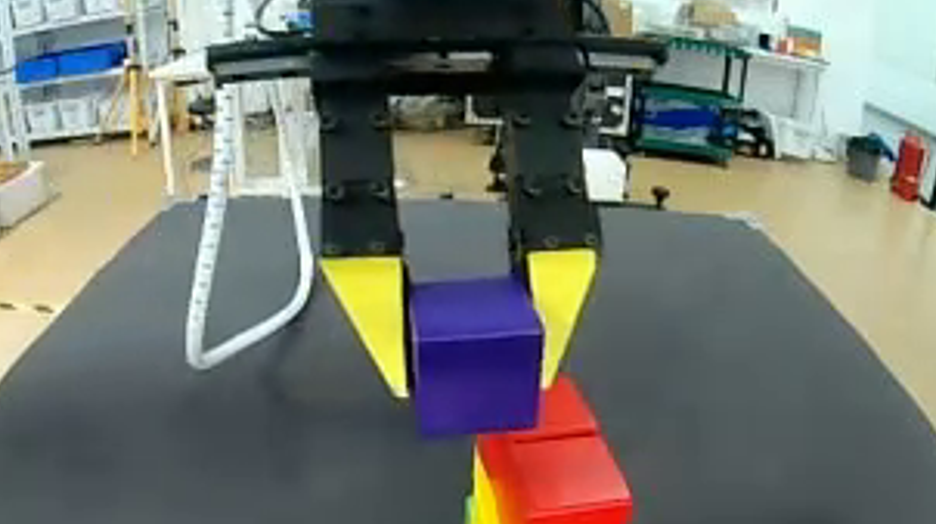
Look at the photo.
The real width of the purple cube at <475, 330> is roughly 3.0 cm.
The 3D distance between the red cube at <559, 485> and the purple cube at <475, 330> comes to 5.6 cm.
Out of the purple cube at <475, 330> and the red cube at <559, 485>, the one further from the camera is the red cube.
